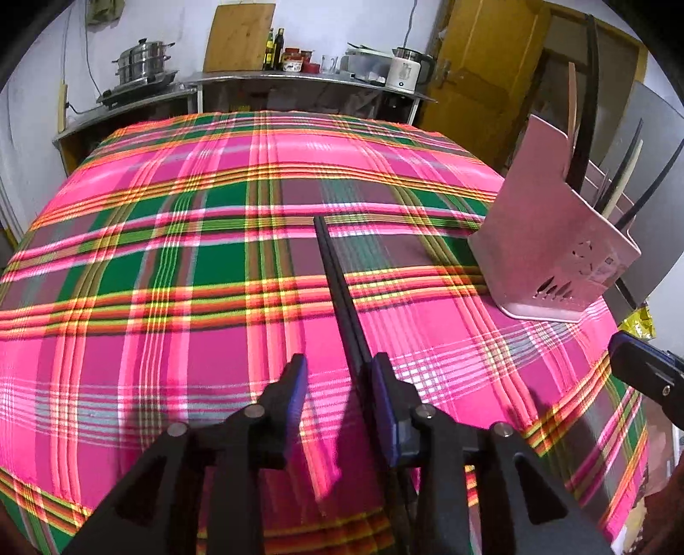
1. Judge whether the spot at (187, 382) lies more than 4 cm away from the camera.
Yes
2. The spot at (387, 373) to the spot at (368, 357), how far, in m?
0.032 m
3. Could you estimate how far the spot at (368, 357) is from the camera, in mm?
135 mm
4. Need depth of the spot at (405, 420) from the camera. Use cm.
7.6 cm
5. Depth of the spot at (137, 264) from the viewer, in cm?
14.4 cm
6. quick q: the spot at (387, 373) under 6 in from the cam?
Yes
